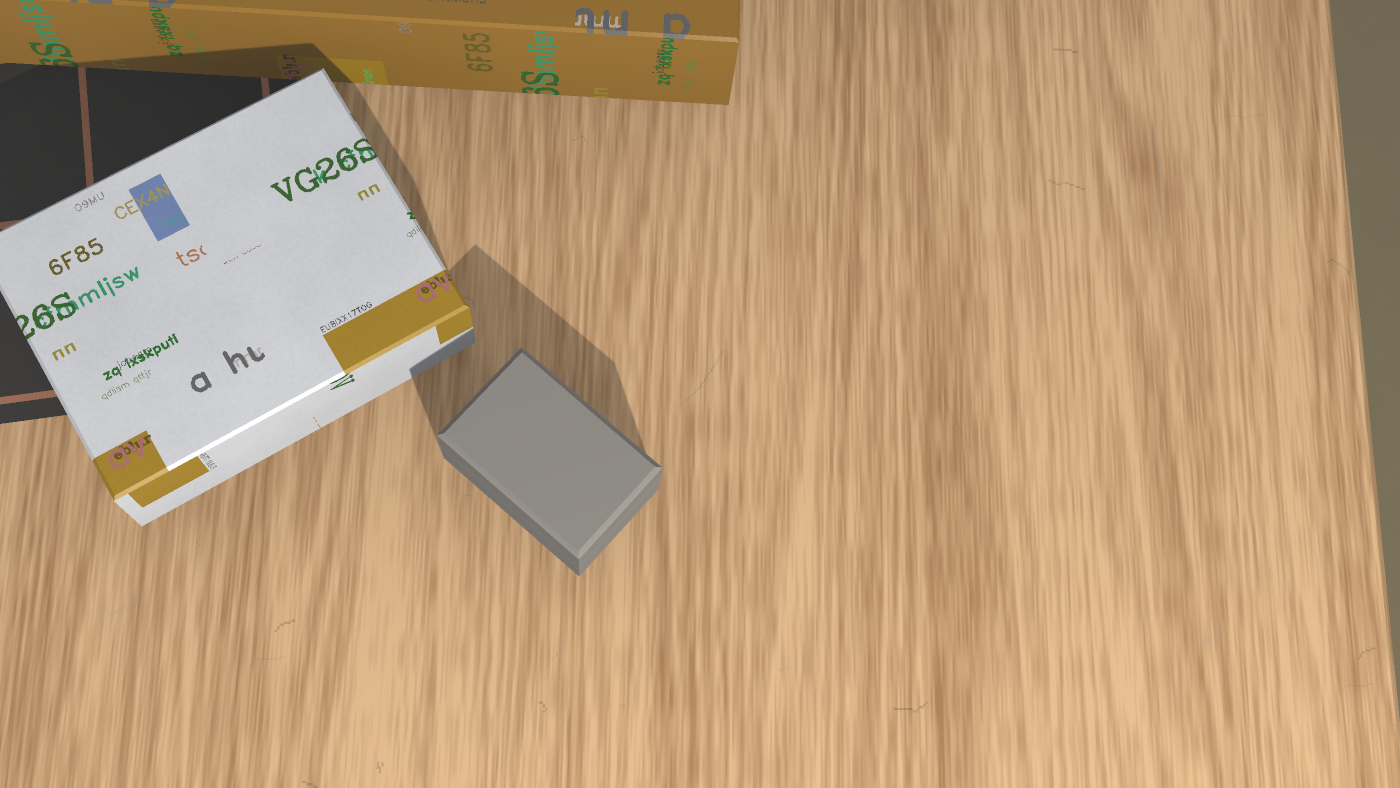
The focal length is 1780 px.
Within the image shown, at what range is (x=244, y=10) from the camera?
41.4 centimetres

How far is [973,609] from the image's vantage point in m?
0.418

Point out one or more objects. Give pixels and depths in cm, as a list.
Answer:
- box (229,296): 40.1 cm

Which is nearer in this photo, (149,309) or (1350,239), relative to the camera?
(149,309)

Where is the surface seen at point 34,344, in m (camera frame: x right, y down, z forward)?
(-0.148, -0.011, 0.395)

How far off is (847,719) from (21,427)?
0.670ft

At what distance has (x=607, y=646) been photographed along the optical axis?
0.411 metres

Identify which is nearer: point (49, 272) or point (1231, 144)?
point (49, 272)

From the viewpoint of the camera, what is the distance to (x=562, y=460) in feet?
1.312

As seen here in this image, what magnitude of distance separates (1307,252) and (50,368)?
304 mm

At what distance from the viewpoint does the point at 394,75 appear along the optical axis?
0.442m

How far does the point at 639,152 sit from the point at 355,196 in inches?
2.98

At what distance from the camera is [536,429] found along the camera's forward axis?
0.402 m

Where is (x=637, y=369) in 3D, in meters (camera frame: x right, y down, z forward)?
(-0.015, -0.006, 0.431)

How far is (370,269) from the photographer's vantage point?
405 mm

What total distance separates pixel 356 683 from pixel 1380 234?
113.7 cm

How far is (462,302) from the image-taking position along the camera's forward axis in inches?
15.91
